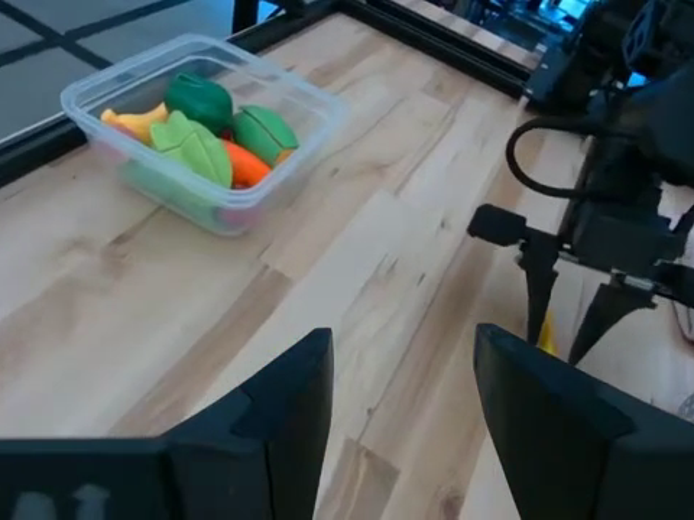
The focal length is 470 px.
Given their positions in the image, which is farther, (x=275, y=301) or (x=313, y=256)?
(x=313, y=256)

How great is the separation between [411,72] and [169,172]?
431 mm

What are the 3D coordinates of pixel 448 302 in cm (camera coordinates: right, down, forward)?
(8.6, 3.6, 39.5)

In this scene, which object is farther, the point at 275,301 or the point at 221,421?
the point at 275,301

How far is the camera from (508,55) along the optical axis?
29.54 inches

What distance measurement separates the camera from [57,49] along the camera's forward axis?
1.878 meters

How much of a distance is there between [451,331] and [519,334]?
63 mm

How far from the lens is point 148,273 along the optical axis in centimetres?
34.4

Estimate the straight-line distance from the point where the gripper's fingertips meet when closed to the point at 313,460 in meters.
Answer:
0.037

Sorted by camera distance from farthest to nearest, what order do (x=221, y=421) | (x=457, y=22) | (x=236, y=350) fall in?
(x=457, y=22)
(x=236, y=350)
(x=221, y=421)

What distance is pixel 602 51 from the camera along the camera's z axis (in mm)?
587

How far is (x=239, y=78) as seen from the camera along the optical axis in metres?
0.445

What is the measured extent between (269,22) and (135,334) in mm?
467

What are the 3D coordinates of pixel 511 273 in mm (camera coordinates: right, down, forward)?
(154, 13, 435)

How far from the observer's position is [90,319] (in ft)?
1.022

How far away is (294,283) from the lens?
36.9 centimetres

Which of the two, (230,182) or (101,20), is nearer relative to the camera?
(230,182)

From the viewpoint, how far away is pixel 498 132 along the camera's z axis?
600mm

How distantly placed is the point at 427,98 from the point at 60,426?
53.1 centimetres

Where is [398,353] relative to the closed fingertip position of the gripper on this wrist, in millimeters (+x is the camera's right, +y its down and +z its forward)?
(26, 50, 242)

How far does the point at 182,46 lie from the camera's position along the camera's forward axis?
0.426 m

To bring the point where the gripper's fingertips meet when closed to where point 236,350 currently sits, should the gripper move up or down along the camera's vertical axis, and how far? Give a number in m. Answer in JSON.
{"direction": "down", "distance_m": 0.042}

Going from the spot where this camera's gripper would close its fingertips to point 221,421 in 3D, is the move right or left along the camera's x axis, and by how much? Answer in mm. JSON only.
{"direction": "left", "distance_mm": 30}

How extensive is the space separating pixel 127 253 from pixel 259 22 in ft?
1.307

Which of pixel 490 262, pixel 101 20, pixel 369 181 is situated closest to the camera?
pixel 490 262

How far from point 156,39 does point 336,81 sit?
189.8 cm

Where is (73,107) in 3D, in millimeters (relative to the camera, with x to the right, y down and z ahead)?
(-194, -108, 336)
